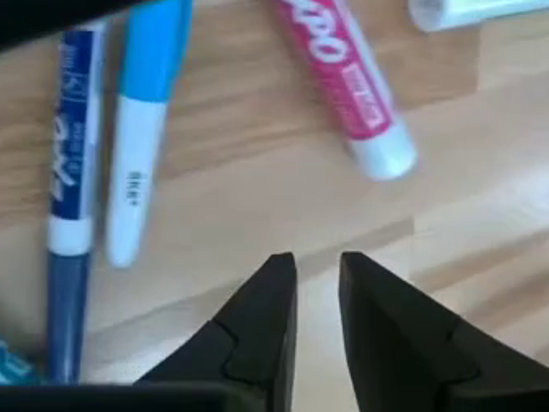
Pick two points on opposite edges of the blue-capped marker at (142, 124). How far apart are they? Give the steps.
Physical size ~ 1.2 cm
Endpoints: (117, 119), (163, 129)
Size in the image = sqrt((163 - 117)**2 + (129 - 119)**2) = 47 px
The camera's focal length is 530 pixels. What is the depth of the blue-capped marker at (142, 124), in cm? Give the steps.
Depth = focal length * physical size / size in the image = 530 * 1.2 / 47 = 13.5 cm
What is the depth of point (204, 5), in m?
0.138
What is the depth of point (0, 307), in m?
0.150
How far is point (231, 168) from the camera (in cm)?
16.2
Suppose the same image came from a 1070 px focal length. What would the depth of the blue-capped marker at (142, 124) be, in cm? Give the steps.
Depth = focal length * physical size / size in the image = 1070 * 1.2 / 47 = 27.3 cm
